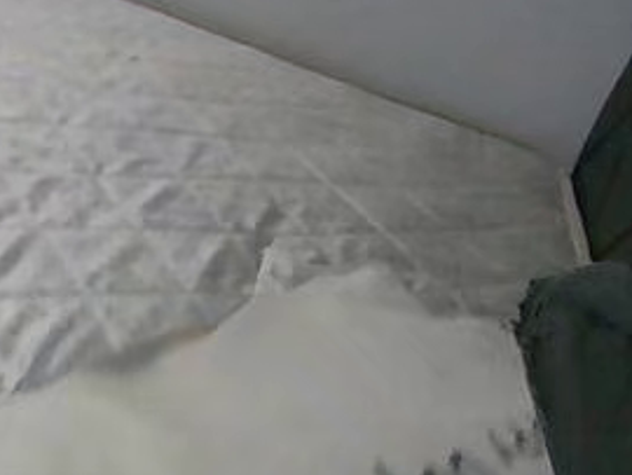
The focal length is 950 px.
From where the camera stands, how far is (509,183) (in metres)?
1.191

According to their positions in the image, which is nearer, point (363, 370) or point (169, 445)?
point (169, 445)

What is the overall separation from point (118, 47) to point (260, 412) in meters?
0.831

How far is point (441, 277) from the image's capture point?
929 millimetres

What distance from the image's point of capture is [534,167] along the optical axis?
126.8cm

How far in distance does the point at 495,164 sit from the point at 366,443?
2.813 feet

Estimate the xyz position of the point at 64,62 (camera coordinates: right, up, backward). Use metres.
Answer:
(-0.287, 0.201, -1.061)

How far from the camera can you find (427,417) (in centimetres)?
45.8

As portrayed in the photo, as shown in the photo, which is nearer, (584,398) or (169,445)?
(584,398)

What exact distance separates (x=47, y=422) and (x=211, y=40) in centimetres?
98.0

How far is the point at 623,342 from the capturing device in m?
0.089

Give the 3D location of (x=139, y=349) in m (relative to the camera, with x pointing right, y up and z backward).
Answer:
(-0.126, -0.080, -0.668)

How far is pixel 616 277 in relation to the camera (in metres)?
0.100

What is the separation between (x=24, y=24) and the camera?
111.8 cm

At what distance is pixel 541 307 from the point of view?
0.349ft

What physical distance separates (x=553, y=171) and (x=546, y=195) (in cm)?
8.2

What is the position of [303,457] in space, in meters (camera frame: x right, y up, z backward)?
(-0.006, -0.088, -0.386)

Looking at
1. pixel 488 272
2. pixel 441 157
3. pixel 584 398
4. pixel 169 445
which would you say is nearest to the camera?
pixel 584 398

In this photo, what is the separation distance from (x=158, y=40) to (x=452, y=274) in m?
0.525

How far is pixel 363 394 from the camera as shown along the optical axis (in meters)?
0.464

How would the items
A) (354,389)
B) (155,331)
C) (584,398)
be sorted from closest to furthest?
(584,398) → (354,389) → (155,331)

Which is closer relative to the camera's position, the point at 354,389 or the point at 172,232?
the point at 354,389

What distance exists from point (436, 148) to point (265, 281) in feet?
1.534
